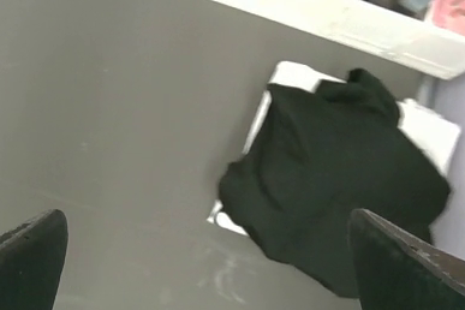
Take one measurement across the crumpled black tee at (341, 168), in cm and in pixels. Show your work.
True span ≈ 17.9 cm
Edges: (251, 238), (398, 125)
Span in pixels = √((398 - 251)² + (238 - 125)²) = 185 px
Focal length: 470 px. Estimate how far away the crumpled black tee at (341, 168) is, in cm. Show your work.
Depth = focal length × true span / span in pixels = 470 × 17.9 / 185 = 45.5 cm
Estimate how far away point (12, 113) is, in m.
0.487
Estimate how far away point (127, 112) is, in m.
0.504
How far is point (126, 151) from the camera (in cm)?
49.8
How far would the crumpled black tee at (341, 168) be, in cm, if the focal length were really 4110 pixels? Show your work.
Depth = focal length × true span / span in pixels = 4110 × 17.9 / 185 = 397.7 cm
